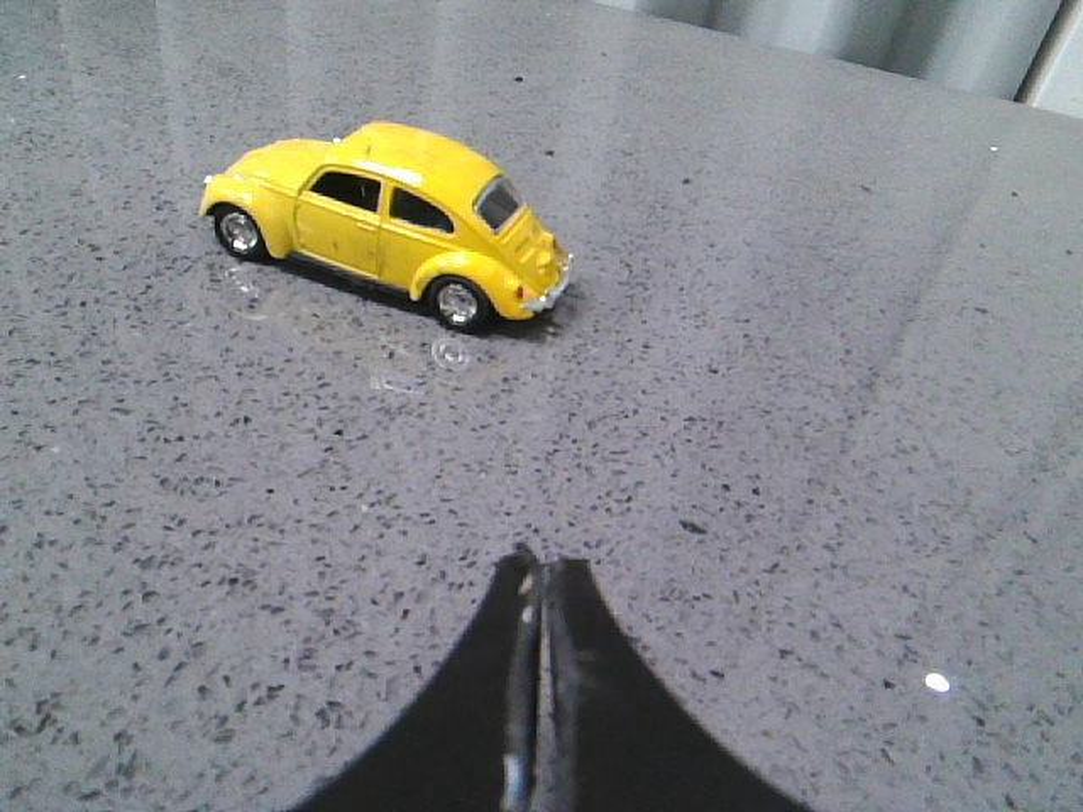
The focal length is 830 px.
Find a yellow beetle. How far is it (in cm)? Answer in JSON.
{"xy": [393, 203], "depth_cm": 22.5}
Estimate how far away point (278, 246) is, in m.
0.241
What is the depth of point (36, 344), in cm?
20.3
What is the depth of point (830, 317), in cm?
28.3
